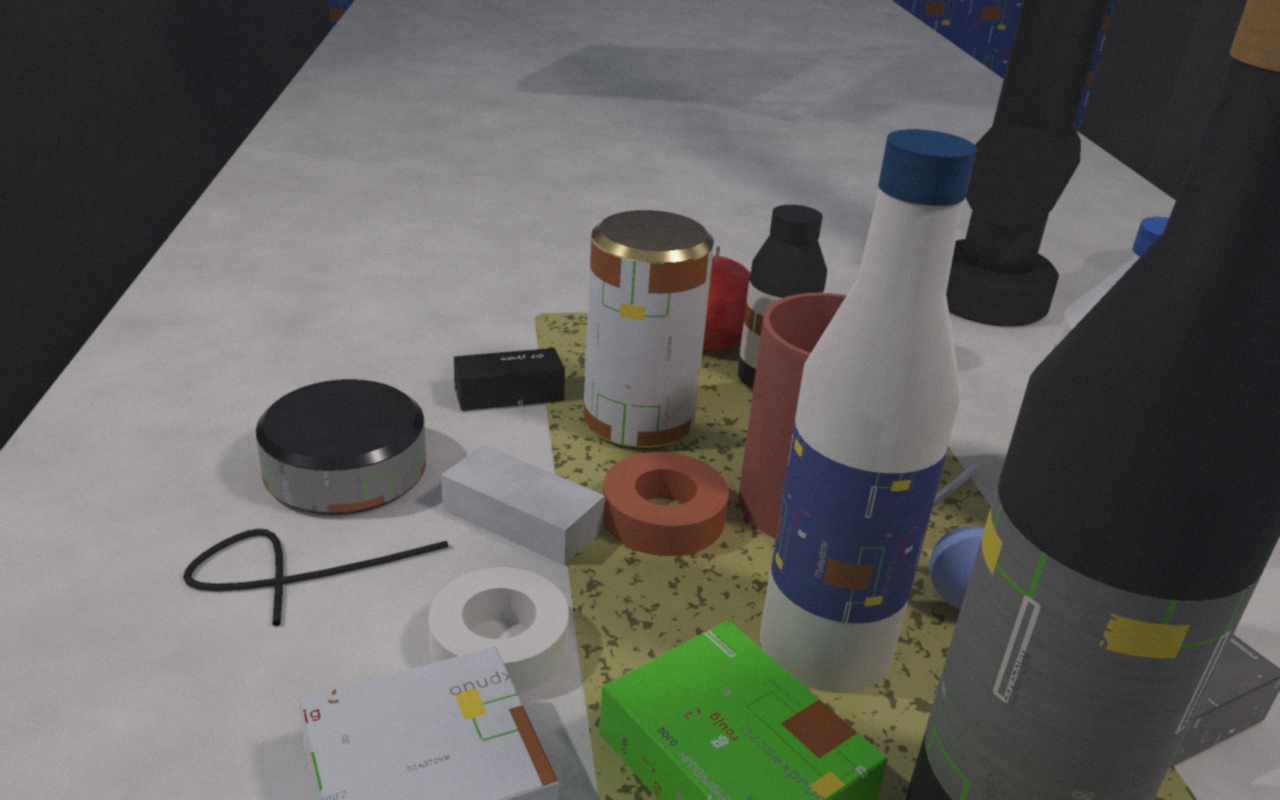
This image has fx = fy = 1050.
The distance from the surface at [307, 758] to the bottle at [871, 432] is 24.6 cm.
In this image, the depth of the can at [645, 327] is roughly 55.7 cm.
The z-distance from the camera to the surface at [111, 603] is 47.0 cm.
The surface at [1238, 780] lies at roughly 42.6 cm from the camera.
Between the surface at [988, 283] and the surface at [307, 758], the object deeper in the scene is the surface at [988, 283].
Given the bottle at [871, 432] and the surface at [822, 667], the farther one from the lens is the surface at [822, 667].
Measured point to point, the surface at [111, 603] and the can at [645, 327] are 28.5 cm apart.
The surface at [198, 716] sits 42.0 cm from the camera.
